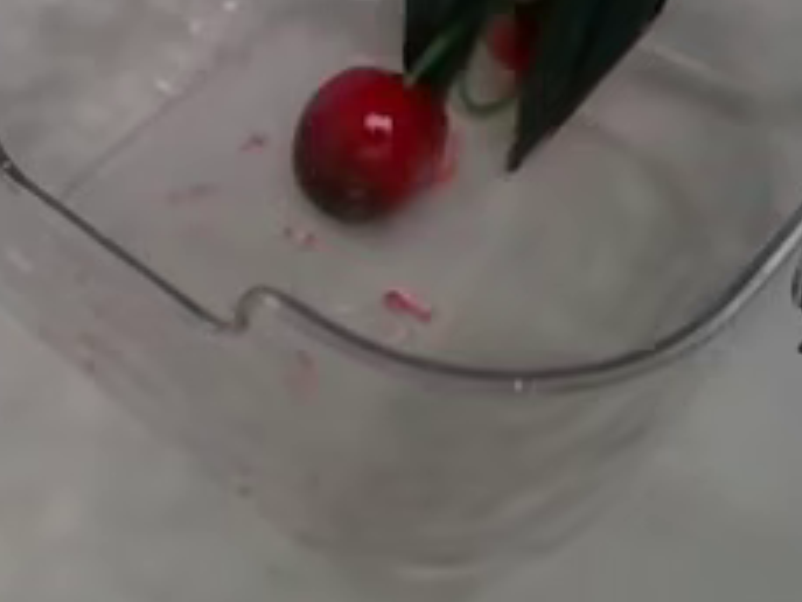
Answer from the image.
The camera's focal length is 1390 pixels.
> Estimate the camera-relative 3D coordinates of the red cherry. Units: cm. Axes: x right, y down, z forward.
(3.1, -1.0, 27.4)
